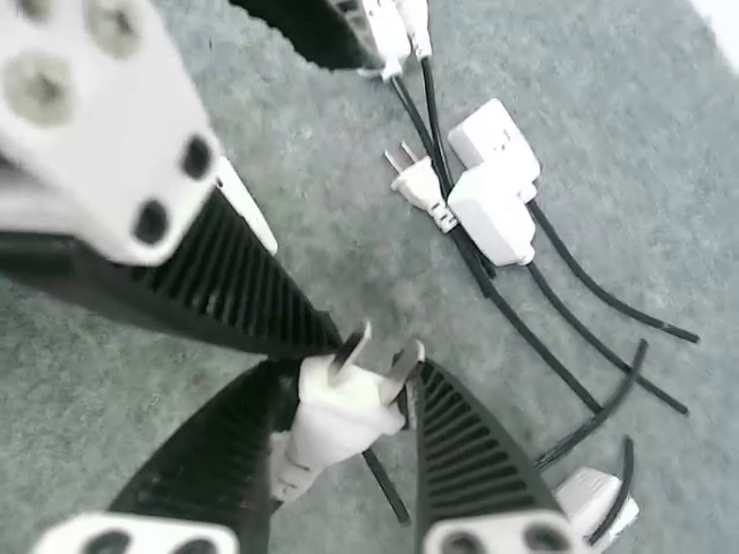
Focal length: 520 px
I need to know which of the spot at pixel (258, 489) and the spot at pixel (292, 428) is farther from the camera.

That would be the spot at pixel (292, 428).

Judging by depth only, is the spot at pixel (148, 530) nearer to the viewer than the spot at pixel (372, 137)?

yep

Say the depth of the spot at pixel (499, 317). Report lengths in cm.

Its depth is about 27.8 cm.

What's the camera's distance to the spot at pixel (426, 177), in cm?

The camera is 26.7 cm from the spot at pixel (426, 177).

how far apart the spot at pixel (426, 177) and the spot at pixel (499, 317)
Report lengths in cm.

They're about 8.4 cm apart.

